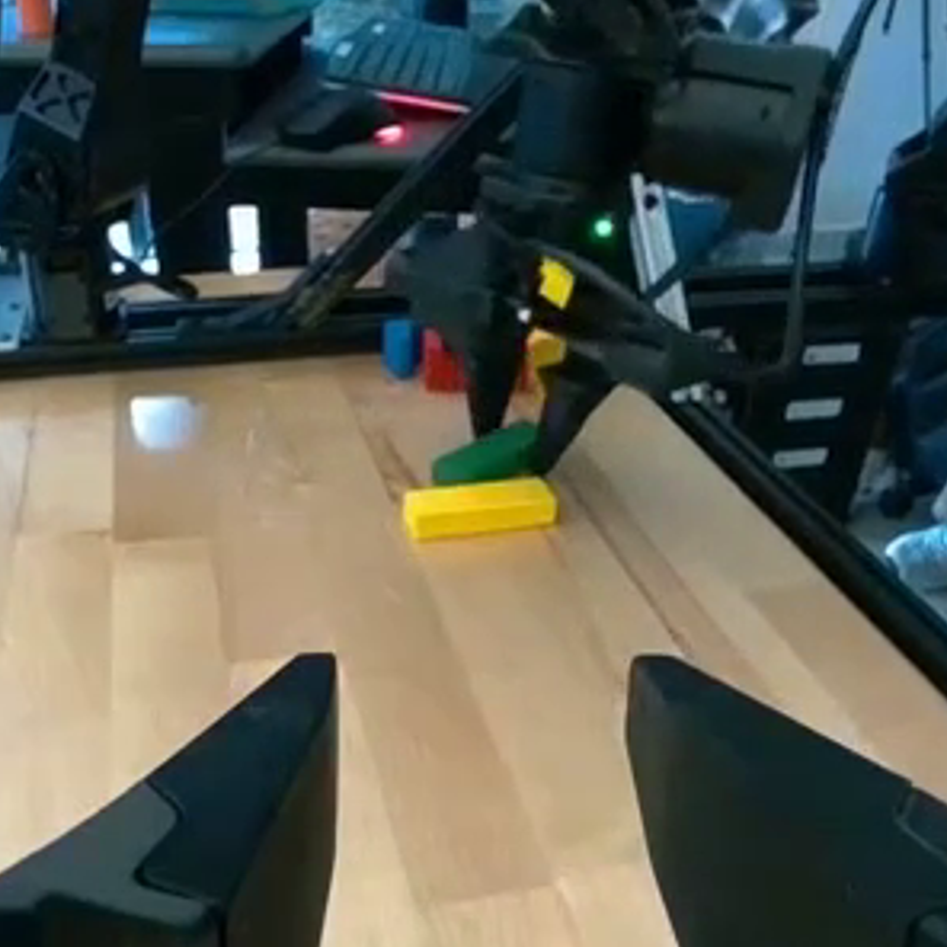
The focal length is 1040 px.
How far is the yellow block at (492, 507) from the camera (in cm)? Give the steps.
Physical size: about 7.6 cm
Edge pixels: (404, 517), (553, 501)
Size in the image = sqrt((553 - 404)^2 + (517 - 501)^2) = 150 px
Distance from the camera = focal length * physical size / size in the image = 1040 * 7.6 / 150 = 52.7 cm
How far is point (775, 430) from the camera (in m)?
0.78
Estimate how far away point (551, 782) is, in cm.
37.4
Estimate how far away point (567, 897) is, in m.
0.33
